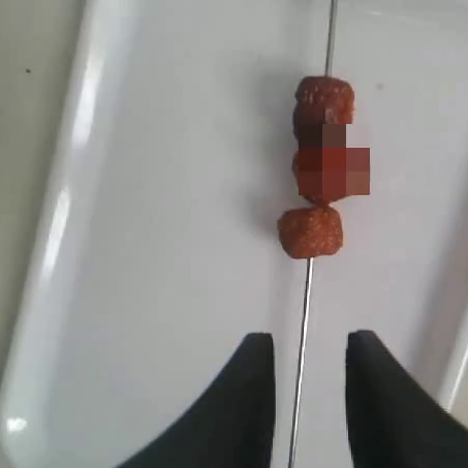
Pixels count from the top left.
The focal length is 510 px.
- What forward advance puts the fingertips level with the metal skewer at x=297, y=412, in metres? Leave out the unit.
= 0.079
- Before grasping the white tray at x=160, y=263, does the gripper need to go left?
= Yes.
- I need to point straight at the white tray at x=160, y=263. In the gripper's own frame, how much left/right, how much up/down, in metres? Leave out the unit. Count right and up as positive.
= -0.066, -0.022
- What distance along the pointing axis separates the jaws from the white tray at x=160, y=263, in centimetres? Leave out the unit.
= 11.0
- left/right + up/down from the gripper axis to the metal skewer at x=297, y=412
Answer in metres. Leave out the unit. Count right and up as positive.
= -0.004, -0.078
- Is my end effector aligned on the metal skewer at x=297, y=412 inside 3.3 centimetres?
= No.
